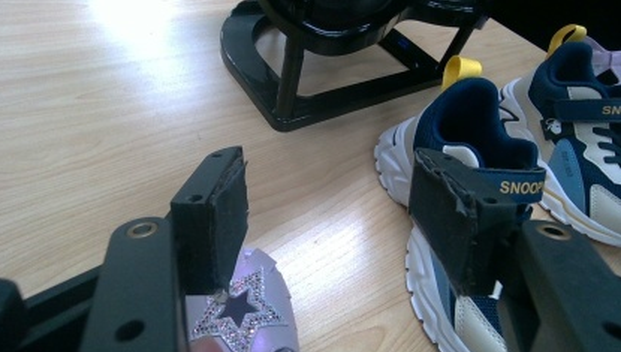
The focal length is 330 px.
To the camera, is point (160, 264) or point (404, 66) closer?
point (160, 264)

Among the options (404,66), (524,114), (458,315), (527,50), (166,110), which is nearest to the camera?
(458,315)

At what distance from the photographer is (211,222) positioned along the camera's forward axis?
77 millimetres

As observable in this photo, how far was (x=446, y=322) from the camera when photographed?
20.4 centimetres

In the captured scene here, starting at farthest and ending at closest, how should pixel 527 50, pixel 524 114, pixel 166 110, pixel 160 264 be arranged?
1. pixel 527 50
2. pixel 524 114
3. pixel 166 110
4. pixel 160 264

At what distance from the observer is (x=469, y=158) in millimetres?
205

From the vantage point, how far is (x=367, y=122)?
0.349 meters

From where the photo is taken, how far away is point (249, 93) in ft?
1.088

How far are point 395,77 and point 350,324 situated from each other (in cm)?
29.5

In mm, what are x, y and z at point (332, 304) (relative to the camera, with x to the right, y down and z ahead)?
(15, 87, 220)

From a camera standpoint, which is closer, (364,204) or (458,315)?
(458,315)

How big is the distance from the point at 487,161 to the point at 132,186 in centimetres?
27.3

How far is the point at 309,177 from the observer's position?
0.285 metres

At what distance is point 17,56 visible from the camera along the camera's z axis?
306 millimetres

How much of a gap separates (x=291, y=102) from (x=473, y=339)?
22.9 centimetres

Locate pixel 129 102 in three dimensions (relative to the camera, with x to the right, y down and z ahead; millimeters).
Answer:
(-168, -68, 298)

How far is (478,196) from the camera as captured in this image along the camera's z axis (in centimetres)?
7.8

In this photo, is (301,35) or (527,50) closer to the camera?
(301,35)

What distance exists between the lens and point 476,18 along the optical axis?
334 mm

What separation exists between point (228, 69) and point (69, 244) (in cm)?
23.0

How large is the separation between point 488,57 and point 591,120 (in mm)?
259

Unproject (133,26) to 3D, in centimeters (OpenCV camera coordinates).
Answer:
(-20.5, -17.4, 37.3)

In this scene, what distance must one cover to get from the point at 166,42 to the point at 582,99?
1.404 ft
